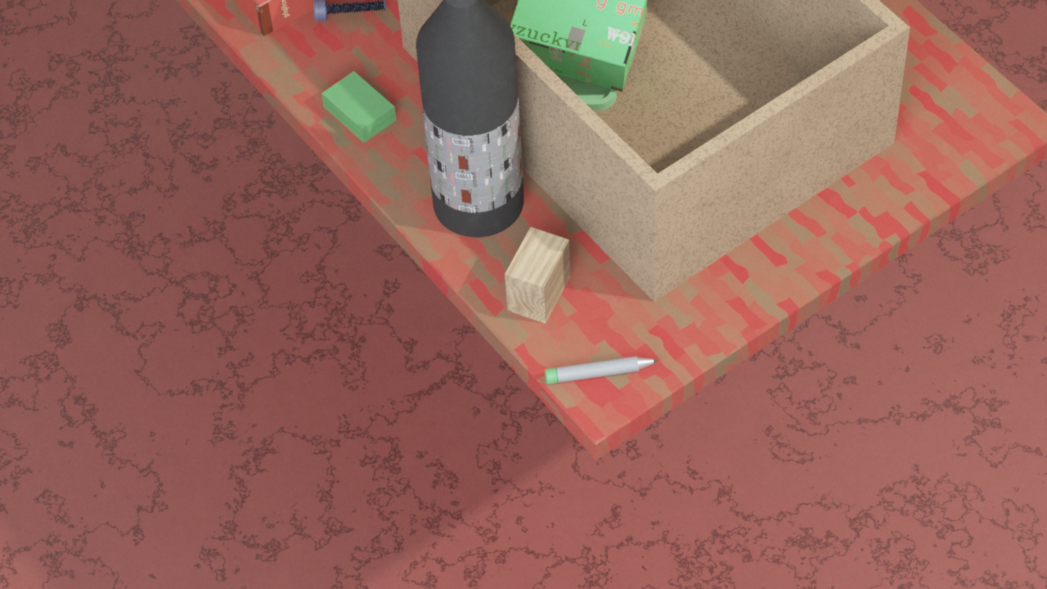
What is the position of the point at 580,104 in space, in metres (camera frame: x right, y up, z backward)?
(0.051, 0.171, -2.279)

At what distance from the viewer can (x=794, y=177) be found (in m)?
2.371

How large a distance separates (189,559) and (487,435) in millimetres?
382

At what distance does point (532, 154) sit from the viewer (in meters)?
2.412

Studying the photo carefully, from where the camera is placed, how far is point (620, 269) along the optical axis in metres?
2.382

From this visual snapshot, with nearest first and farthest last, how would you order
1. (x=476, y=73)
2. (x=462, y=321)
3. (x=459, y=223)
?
(x=476, y=73) < (x=459, y=223) < (x=462, y=321)

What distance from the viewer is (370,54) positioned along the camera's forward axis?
2545mm

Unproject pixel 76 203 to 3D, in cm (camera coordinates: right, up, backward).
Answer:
(-57.4, 11.7, -325.2)

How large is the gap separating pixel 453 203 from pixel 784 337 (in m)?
0.830

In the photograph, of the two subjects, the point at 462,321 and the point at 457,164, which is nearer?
the point at 457,164

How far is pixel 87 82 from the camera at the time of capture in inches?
132.61

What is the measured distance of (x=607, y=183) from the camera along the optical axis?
2.300 metres

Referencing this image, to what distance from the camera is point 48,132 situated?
332.1 centimetres

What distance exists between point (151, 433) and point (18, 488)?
0.170 metres

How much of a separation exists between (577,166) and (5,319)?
1.082 m

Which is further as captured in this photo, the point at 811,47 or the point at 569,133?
the point at 811,47

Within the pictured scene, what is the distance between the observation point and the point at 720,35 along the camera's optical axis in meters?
2.539
